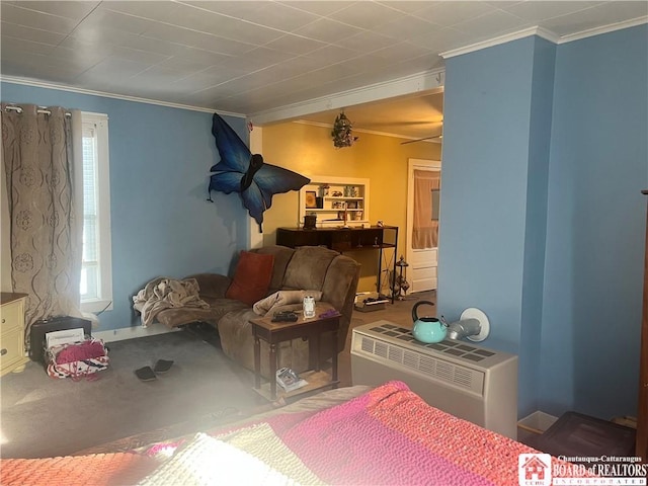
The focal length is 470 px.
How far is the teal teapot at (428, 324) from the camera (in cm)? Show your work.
Opposite edges: (429, 300), (429, 344)
Real size ~ 24.4 cm
Size in pixels = 344 - 300 = 44 px
Depth = focal length * real size / size in pixels = 470 * 24.4 / 44 = 260.6 cm
